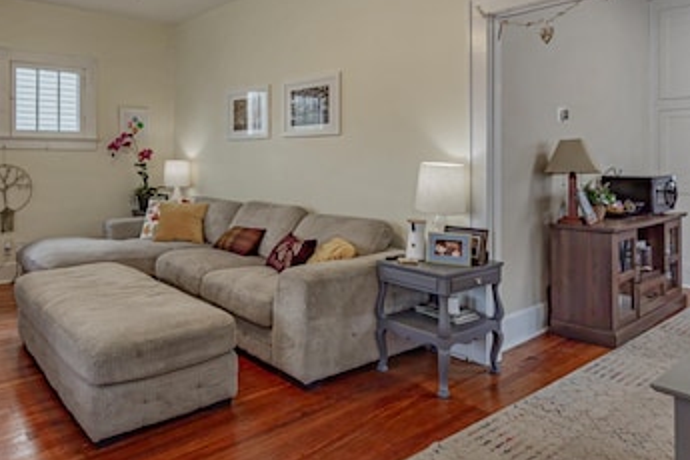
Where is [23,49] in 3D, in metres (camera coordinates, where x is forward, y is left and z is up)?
(4.66, 3.21, 1.79)

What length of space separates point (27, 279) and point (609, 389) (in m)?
3.45

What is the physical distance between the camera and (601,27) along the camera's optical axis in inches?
182

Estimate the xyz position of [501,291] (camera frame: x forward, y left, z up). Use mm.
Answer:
(3703, -976, -364)

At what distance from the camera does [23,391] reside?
2799mm

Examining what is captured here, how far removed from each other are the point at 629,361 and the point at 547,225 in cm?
99

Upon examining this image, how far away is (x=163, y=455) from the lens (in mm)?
2310

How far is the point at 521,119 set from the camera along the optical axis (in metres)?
3.76

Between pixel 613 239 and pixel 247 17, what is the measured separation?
11.8 ft

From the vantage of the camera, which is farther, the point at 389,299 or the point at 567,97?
the point at 567,97

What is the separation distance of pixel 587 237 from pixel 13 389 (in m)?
3.71

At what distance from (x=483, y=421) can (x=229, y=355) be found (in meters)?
1.27

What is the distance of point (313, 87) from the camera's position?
4300 mm

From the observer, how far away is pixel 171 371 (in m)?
2.48

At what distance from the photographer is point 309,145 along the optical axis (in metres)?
4.43

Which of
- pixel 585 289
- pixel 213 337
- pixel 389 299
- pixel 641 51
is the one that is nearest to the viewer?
pixel 213 337

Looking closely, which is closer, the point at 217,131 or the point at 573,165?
the point at 573,165

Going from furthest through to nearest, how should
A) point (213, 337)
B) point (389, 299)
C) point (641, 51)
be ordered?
point (641, 51), point (389, 299), point (213, 337)

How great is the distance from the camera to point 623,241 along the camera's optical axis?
3.98 metres

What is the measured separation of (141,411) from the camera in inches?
94.8

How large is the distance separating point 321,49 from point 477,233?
2.02m

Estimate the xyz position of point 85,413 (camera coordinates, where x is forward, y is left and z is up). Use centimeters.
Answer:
(234, 117, -81)

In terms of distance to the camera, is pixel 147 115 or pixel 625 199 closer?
pixel 625 199
